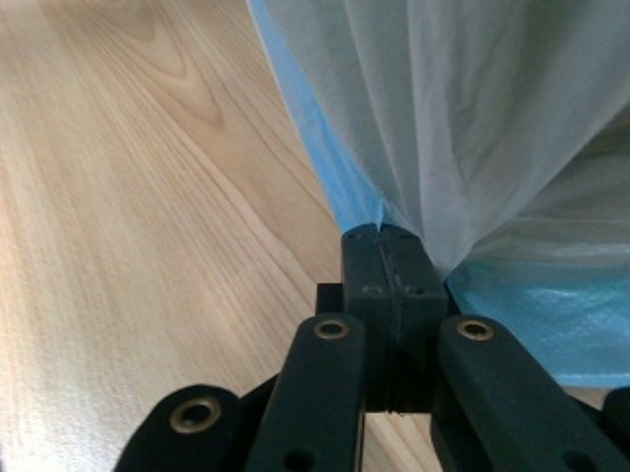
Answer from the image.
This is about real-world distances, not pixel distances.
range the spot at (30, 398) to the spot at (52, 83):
5.8 in
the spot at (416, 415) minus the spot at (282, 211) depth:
-2.3 in
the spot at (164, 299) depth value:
5.1 in
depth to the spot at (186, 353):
4.7 in
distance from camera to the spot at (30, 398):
4.5 in
